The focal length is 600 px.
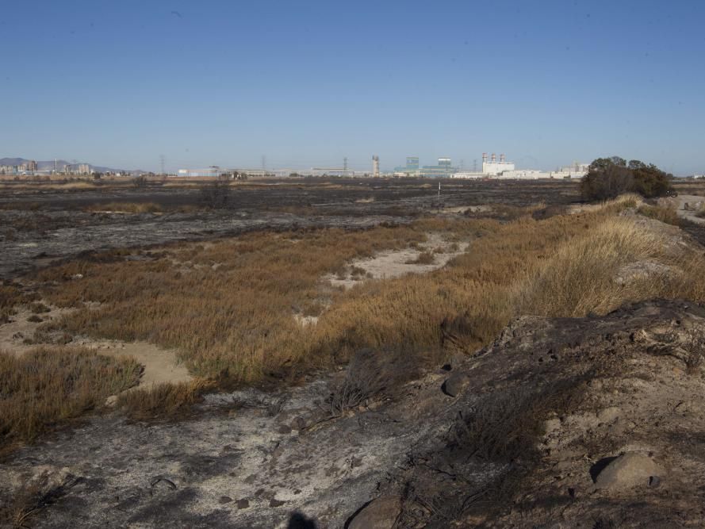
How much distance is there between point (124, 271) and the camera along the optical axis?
58.4ft

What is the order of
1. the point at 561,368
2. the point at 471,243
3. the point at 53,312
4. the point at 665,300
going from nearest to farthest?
the point at 561,368
the point at 665,300
the point at 53,312
the point at 471,243

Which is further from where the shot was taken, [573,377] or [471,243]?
[471,243]

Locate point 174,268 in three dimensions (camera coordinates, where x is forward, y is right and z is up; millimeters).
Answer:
(19167, -5661, -126)

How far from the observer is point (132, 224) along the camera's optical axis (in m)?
36.6

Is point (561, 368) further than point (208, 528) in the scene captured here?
Yes

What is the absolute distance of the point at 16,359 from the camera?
8.60 metres

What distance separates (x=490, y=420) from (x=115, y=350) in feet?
22.5

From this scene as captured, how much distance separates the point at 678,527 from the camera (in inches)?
120

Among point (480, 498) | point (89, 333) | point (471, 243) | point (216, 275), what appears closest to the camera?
point (480, 498)

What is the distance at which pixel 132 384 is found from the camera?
772cm

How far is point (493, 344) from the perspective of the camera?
7074 millimetres

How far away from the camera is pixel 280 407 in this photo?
6758 millimetres

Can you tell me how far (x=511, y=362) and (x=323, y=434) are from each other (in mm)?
2069

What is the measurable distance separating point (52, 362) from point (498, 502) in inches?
263

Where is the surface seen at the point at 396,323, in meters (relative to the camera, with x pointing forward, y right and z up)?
(9.04, 0.67, -0.88)

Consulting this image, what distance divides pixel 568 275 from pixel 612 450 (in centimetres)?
508

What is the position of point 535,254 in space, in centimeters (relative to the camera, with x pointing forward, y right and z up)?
(1573, 480, 27)

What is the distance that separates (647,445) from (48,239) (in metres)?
29.0

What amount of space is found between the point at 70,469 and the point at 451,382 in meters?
3.57

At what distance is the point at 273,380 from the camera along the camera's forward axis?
25.1 ft

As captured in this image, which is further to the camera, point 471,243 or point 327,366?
point 471,243

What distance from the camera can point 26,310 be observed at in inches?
513
